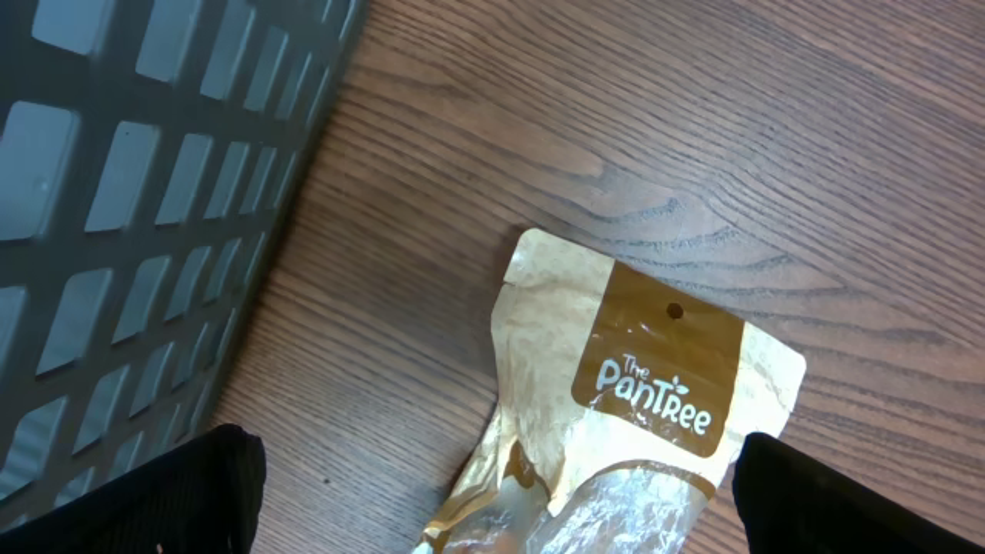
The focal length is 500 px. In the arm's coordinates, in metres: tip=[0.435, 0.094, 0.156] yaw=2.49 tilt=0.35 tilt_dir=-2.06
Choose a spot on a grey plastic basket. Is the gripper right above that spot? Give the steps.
Grey plastic basket: at (170, 93)
Going straight down, the gripper lands at: (507, 322)
Offset right in the picture ≈ -0.075 m
Offset up in the picture ≈ 0.071 m
Picture right, in the arm's axes = (cos(yaw), sin(yaw)) = (cos(2.49), sin(2.49)) = (-0.795, 0.606)
Picture up, in the arm's axes = (-sin(yaw), cos(yaw)) = (-0.606, -0.795)
Move = offset right × picture right + offset up × picture up = -0.075 × (-0.795, 0.606) + 0.071 × (-0.606, -0.795) = (0.017, -0.102) m
Target = tip + move = (0.435, 0.094) + (0.017, -0.102) = (0.452, -0.008) m
Length of the move = √(0.017² + (-0.102)²) = 0.103 m
Lined up (within 0.02 m)? 0.103 ≥ 0.02, so no
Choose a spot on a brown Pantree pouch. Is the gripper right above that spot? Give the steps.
Brown Pantree pouch: at (644, 377)
Going straight down, the gripper lands at: (507, 322)
Offset right in the picture ≈ 0.059 m
Offset up in the picture ≈ -0.021 m
Picture right, in the arm's axes = (cos(yaw), sin(yaw)) = (cos(2.49), sin(2.49)) = (-0.795, 0.606)
Picture up, in the arm's axes = (-sin(yaw), cos(yaw)) = (-0.606, -0.795)
Move = offset right × picture right + offset up × picture up = 0.059 × (-0.795, 0.606) + (-0.021) × (-0.606, -0.795) = (-0.034, 0.052) m
Target = tip + move = (0.435, 0.094) + (-0.034, 0.052) = (0.401, 0.146) m
Length of the move = √((-0.034)² + 0.052²) = 0.062 m
Lined up (within 0.02 m)? 0.062 ≥ 0.02, so no
